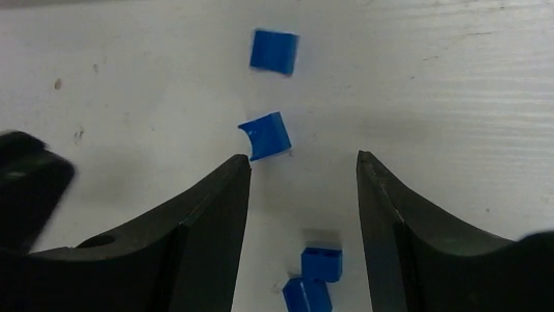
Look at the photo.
> To put the tiny blue brick @ (274, 48) where the white platform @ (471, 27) is, should it go right or left in the photo?
right
> Will the fingertips go beyond the tiny blue brick @ (274, 48) if the gripper is pushed forward 7 cm? Write 1 for yes and 0 for no.
1
